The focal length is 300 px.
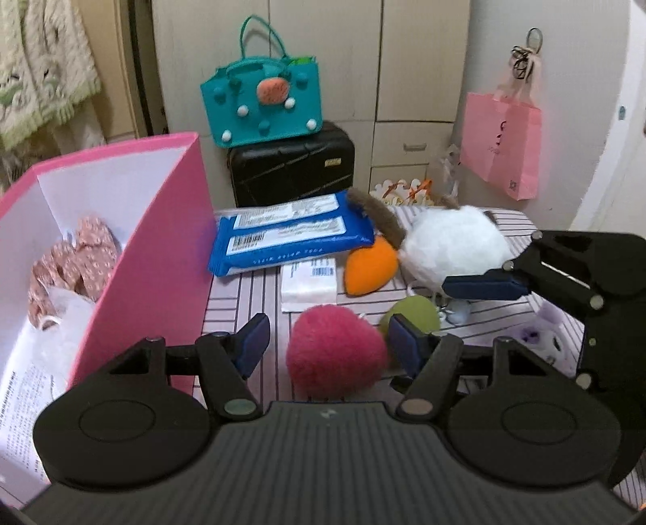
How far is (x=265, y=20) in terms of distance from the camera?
0.662 metres

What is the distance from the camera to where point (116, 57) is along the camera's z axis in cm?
66.0

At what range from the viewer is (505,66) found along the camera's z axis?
0.683m

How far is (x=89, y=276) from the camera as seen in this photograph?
0.626 feet

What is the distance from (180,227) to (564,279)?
0.213 meters

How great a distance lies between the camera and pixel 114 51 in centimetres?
64.3

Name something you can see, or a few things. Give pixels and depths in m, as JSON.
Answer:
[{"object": "striped table", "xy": [250, 291], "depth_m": 0.227}]

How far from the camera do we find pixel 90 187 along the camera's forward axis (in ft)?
0.679

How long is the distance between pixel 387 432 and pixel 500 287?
5.02 inches

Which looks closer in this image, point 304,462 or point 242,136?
point 304,462

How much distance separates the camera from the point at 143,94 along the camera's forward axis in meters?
0.545

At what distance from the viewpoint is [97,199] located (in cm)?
21.6

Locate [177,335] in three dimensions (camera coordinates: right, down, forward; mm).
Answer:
(-85, 49, 152)

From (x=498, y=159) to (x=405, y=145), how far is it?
40.0cm

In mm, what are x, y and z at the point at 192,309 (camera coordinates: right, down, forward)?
(-88, 39, 182)

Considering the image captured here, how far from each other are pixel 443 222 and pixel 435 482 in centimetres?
18.5

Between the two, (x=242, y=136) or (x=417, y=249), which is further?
(x=242, y=136)
